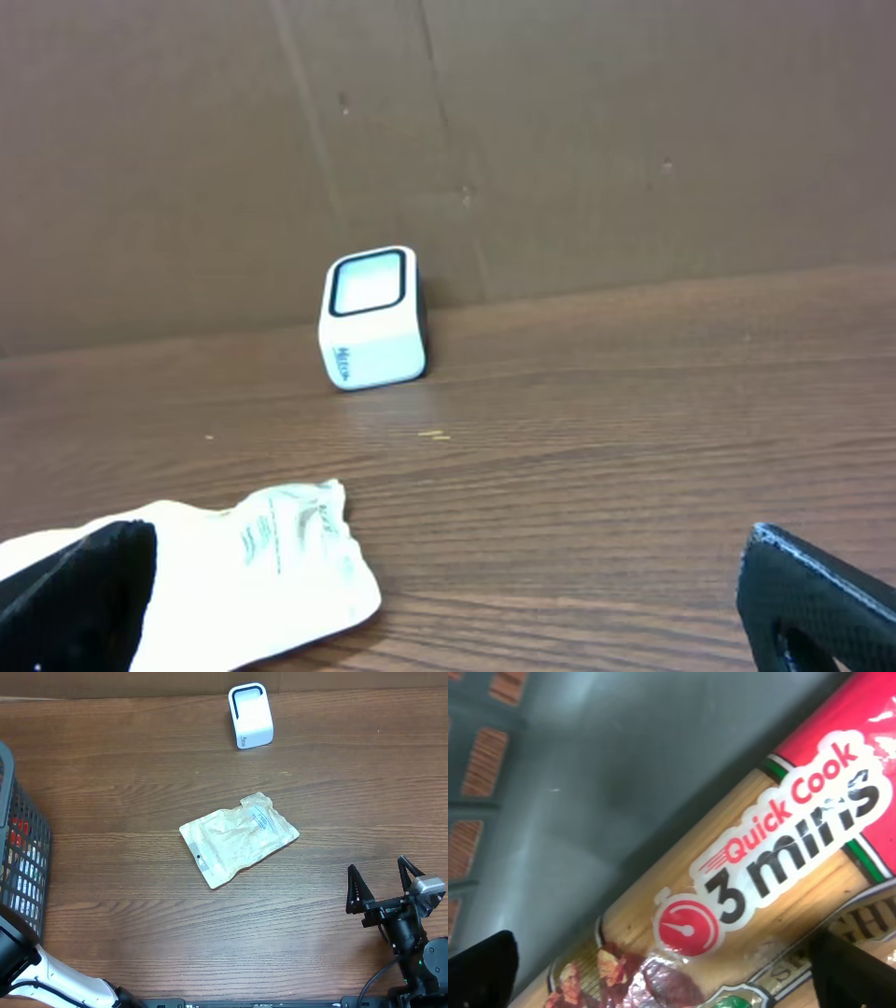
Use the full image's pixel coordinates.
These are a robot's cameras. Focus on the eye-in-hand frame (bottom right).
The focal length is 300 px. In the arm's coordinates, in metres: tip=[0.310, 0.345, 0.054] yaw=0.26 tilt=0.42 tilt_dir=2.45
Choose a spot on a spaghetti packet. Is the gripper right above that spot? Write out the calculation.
Spaghetti packet: pixel (763, 859)
Going straight down, the gripper lands at: (658, 948)
Error right in the image ≈ 0.030 m
Error up in the image ≈ 0.031 m
Image right, in the arm's axes = (cos(yaw), sin(yaw)) = (cos(0.26), sin(0.26)) = (0.966, 0.257)
Image up, in the arm's axes = (-sin(yaw), cos(yaw)) = (-0.257, 0.966)
Move = error right × image right + error up × image up = 0.030 × (0.966, 0.257) + 0.031 × (-0.257, 0.966) = (0.021, 0.038) m
Goal = tip + move = (0.310, 0.345) + (0.021, 0.038) = (0.331, 0.383) m
Length of the move = √(0.021² + 0.038²) = 0.043 m
Lined up (within 0.02 m)? 0.043 ≥ 0.02, so no
